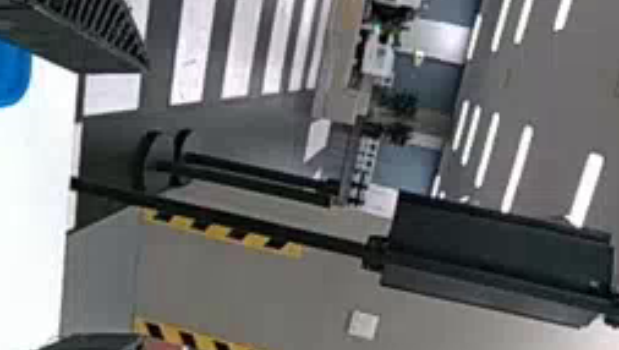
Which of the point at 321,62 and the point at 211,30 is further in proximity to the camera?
the point at 321,62

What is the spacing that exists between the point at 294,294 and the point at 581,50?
4.25 metres

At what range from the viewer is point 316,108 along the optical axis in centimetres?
692.1

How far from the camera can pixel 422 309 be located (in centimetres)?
242.6

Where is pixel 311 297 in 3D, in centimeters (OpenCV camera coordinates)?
(1.4, 58.5, 250.3)

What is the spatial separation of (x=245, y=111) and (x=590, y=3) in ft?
12.49

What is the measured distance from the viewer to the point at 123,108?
2227 mm

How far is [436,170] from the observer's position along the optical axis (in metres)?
12.39

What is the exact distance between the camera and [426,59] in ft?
41.18

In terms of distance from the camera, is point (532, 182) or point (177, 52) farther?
point (532, 182)

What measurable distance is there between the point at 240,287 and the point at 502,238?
4.415ft

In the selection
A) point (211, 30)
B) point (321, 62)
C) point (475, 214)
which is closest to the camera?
point (475, 214)

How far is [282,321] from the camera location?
2543mm

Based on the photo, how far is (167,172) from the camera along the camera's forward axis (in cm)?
259.9

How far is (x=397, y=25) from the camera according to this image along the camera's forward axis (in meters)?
9.67

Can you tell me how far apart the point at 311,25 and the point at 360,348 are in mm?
3713

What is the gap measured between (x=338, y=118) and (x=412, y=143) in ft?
18.77

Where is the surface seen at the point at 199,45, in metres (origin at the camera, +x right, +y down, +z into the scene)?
(-0.563, -0.667, 2.797)

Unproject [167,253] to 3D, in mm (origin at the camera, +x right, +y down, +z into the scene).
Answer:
(-684, 382, 2582)

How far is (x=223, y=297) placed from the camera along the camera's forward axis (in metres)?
2.57

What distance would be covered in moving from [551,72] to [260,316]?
16.493ft

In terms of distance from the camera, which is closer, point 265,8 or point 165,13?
point 165,13

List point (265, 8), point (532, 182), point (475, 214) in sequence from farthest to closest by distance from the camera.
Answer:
point (532, 182) > point (265, 8) > point (475, 214)
